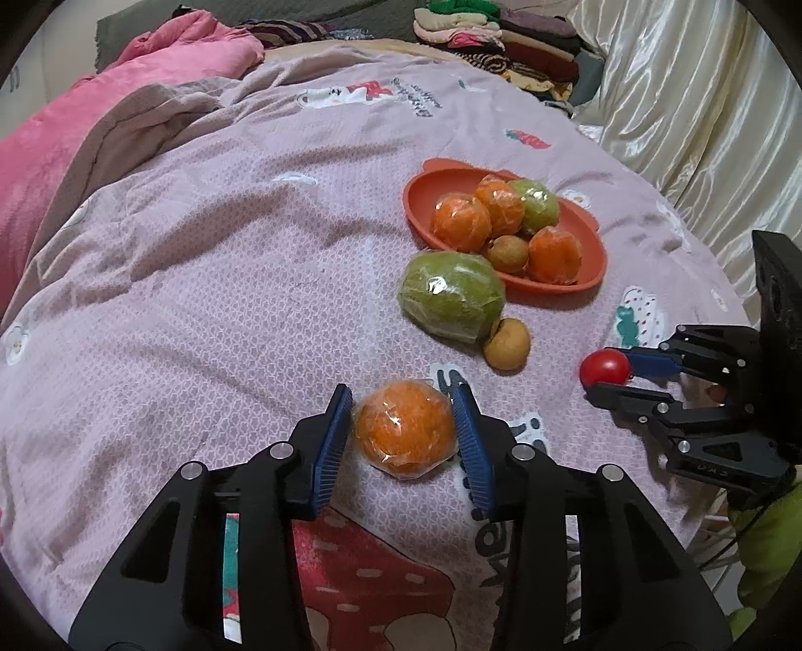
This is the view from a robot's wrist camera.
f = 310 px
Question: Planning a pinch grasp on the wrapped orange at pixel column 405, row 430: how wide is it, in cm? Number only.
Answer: 3.9

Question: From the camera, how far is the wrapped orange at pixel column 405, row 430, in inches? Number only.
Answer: 4.1

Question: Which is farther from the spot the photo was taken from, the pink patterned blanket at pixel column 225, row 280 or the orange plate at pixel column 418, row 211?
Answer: orange plate

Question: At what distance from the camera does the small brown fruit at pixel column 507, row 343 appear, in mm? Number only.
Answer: 147

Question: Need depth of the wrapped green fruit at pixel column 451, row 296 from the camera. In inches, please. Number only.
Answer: 5.4

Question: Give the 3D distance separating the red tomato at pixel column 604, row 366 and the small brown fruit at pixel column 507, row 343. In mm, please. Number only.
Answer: 65

